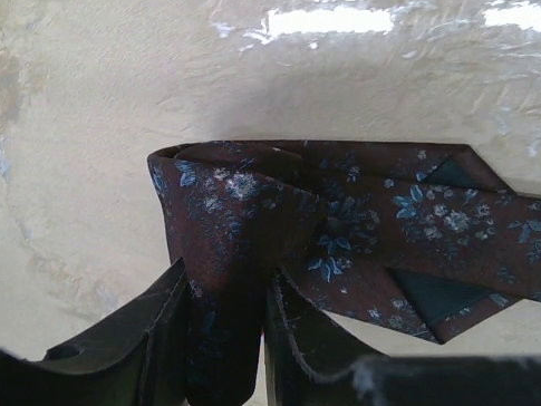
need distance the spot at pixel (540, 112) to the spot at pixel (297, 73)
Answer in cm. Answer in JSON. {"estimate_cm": 9}
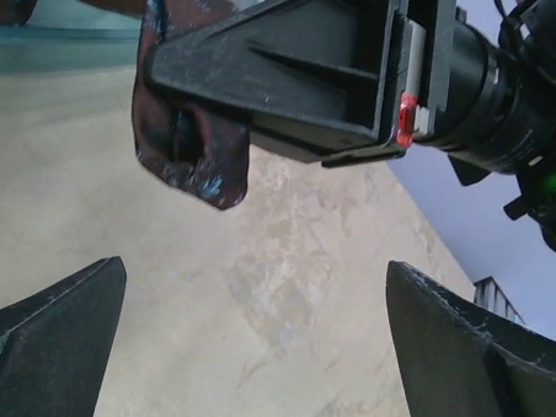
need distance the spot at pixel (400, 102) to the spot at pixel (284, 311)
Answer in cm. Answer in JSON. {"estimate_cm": 26}
